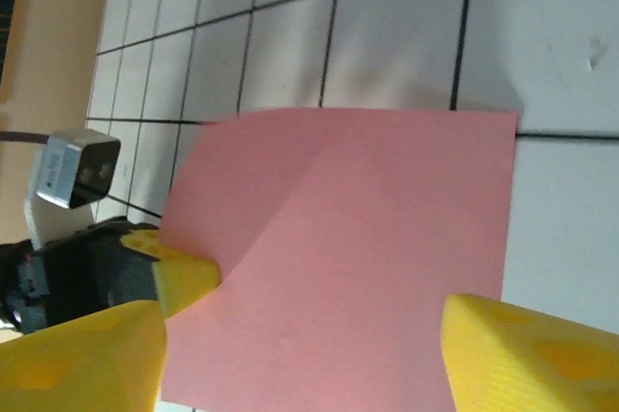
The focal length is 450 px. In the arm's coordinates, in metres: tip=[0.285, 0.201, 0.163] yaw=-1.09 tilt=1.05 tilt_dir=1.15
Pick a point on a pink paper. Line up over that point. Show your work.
Pink paper: pixel (352, 291)
Going straight down, the gripper lands at: (558, 300)
Error right in the picture ≈ -0.105 m
Error up in the picture ≈ 0.005 m
Picture right, in the arm's axes = (cos(yaw), sin(yaw)) = (cos(-1.09), sin(-1.09)) = (0.462, -0.887)
Picture up, in the arm's axes = (-sin(yaw), cos(yaw)) = (0.887, 0.462)
Move = error right * picture right + error up * picture up = -0.105 * (0.462, -0.887) + 0.005 * (0.887, 0.462) = (-0.044, 0.095) m
Target = tip + move = (0.285, 0.201) + (-0.044, 0.095) = (0.241, 0.296) m
Length of the move = sqrt((-0.044)^2 + 0.095^2) = 0.105 m
Already lined up (within 0.02 m)? 0.105 >= 0.02, so no
